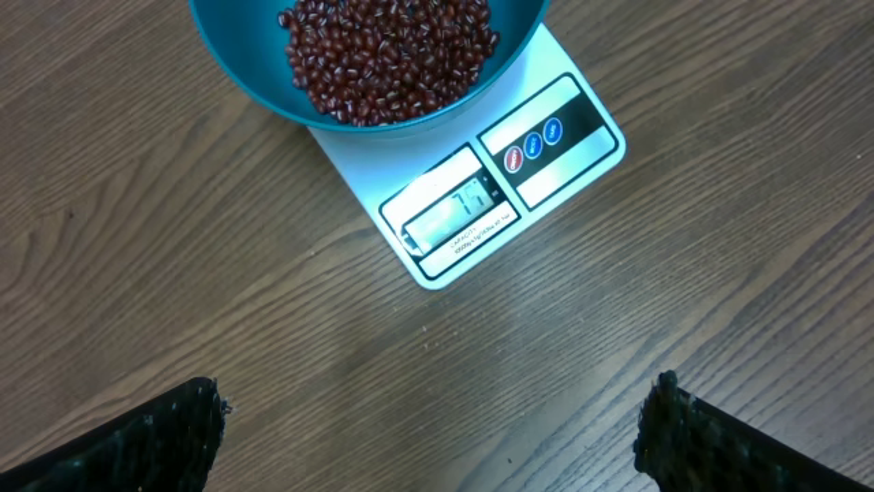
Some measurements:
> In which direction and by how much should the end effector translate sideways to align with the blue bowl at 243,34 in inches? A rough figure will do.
left 4
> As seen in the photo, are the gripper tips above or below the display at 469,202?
below
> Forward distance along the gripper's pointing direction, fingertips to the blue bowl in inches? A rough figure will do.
7
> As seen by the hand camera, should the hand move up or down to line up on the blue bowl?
up
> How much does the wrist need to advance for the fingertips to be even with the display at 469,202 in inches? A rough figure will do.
7
